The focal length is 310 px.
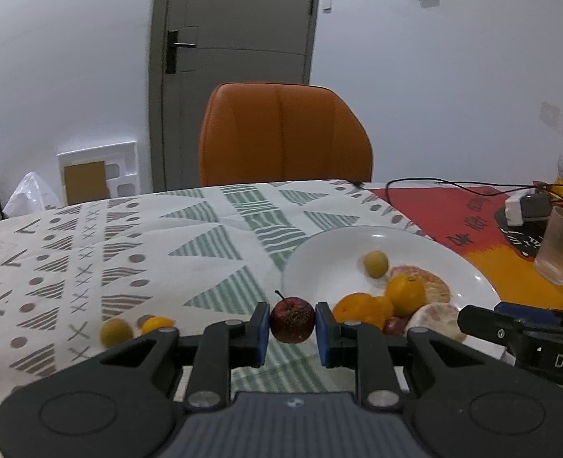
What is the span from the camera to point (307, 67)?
161.0cm

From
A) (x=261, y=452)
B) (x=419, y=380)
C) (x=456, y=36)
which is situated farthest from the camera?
(x=456, y=36)

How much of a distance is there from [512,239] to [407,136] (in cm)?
71.4

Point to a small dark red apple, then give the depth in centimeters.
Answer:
[292, 319], 13.2 centimeters

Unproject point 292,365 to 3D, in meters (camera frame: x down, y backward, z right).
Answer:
(0.102, -0.214, 0.007)

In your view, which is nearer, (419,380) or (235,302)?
(419,380)

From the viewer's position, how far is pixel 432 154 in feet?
3.12

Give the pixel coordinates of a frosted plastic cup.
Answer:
[562,245]

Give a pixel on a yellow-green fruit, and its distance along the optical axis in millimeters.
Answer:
(376, 263), 300 millimeters

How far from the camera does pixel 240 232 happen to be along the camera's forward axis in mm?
365

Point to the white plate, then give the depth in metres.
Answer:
(325, 250), 0.302 metres

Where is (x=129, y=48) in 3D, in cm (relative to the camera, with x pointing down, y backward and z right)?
(-91.2, -120.5, -77.7)

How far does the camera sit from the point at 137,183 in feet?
5.04

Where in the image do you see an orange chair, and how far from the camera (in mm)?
(282,134), 778 mm

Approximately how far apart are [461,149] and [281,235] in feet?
2.56

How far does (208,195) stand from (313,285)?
0.26 meters

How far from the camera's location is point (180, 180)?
1.65 meters

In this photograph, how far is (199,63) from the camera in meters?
1.39

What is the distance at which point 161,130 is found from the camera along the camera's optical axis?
58.44 inches

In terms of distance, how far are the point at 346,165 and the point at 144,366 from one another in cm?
80.6

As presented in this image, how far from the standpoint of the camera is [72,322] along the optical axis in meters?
0.21

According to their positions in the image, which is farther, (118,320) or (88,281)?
(88,281)
